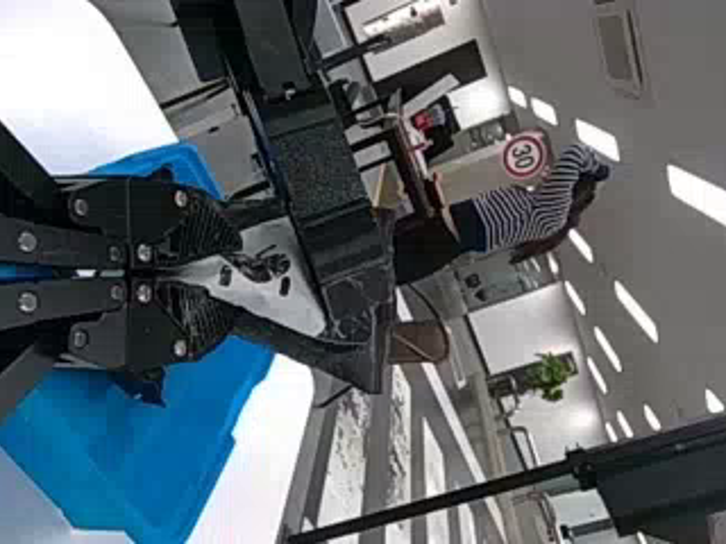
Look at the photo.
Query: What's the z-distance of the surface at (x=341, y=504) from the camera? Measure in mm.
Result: Looks like 2445 millimetres.
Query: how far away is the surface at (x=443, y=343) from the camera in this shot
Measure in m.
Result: Somewhere near 2.47 metres.
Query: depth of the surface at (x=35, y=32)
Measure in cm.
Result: That's 51 centimetres.
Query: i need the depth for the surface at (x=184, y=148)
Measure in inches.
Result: Close to 20 inches.
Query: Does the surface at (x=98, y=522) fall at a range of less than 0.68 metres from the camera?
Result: yes
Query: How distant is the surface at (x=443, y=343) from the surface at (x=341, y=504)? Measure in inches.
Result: Around 37 inches.
